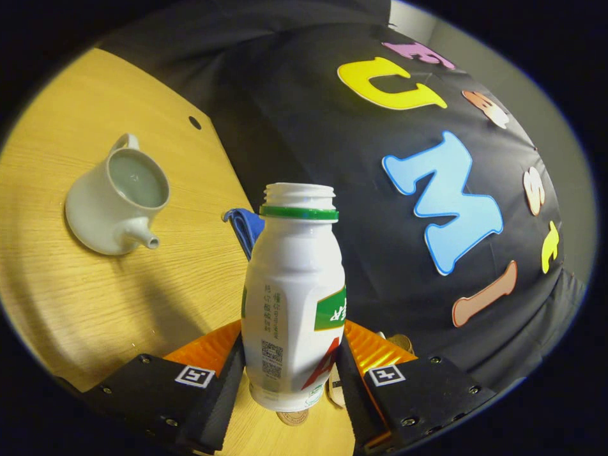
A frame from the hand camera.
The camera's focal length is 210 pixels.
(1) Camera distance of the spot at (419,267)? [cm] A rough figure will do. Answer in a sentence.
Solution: The distance between the camera and the spot at (419,267) comes out to 44 centimetres.
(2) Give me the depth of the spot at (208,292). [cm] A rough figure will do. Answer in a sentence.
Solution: The spot at (208,292) lies at roughly 24 centimetres from the camera.
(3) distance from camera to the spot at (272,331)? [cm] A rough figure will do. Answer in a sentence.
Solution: The estimated depth of the spot at (272,331) from the camera is 8 centimetres.
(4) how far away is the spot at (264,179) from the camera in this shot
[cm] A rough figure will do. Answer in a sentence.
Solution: The range from the camera to the spot at (264,179) is 51 centimetres.
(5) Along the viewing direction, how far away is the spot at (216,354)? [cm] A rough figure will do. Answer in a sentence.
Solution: The depth of the spot at (216,354) is 8 centimetres.
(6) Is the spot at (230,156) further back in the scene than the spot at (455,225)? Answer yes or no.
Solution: Yes
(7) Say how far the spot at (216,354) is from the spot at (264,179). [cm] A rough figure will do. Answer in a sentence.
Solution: The distance separating the spot at (216,354) and the spot at (264,179) is roughly 49 centimetres.
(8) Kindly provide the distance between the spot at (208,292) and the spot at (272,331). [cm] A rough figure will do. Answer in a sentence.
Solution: The actual distance between the spot at (208,292) and the spot at (272,331) is close to 20 centimetres.
